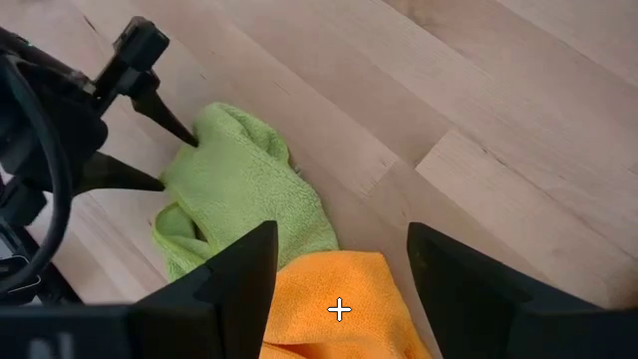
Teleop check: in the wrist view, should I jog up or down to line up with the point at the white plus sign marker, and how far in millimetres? 115 mm down
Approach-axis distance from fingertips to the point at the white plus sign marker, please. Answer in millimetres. around 91 mm
